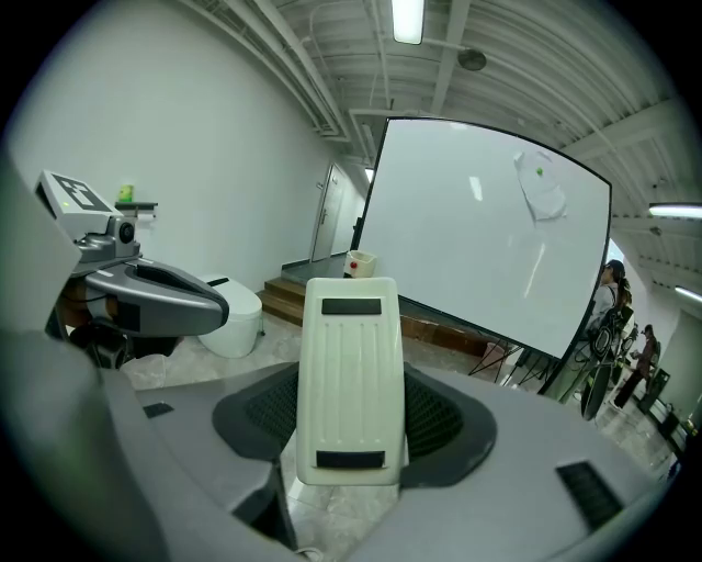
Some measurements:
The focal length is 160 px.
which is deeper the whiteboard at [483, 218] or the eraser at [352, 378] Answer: the whiteboard
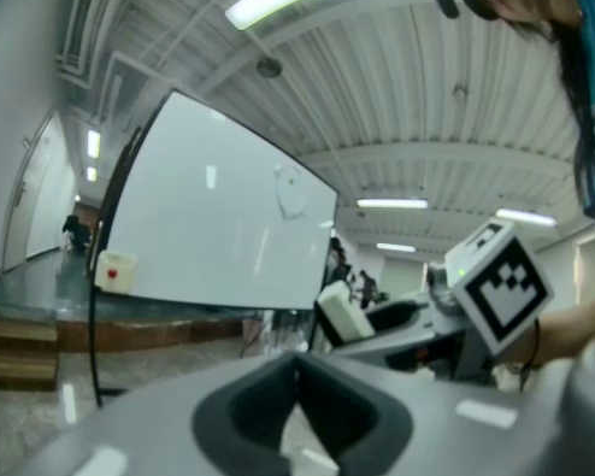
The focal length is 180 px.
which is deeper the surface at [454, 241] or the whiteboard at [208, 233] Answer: the surface at [454, 241]
